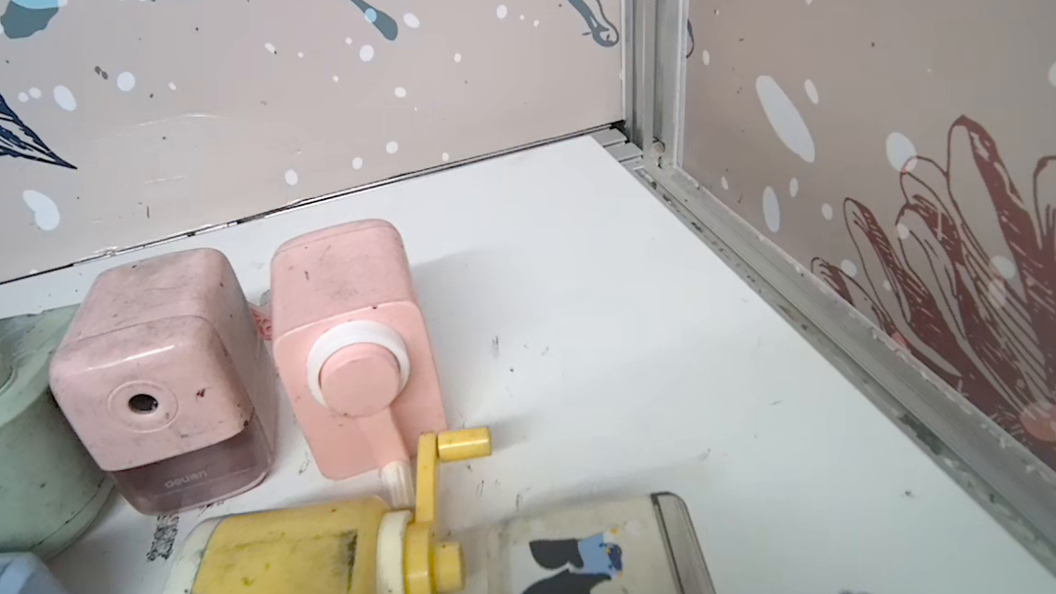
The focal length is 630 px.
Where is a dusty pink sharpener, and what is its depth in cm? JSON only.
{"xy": [349, 328], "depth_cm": 21.7}
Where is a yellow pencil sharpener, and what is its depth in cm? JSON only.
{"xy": [323, 579], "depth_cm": 17.7}
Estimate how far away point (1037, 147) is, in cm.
25.4
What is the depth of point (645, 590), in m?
0.168
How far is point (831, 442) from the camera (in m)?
0.253
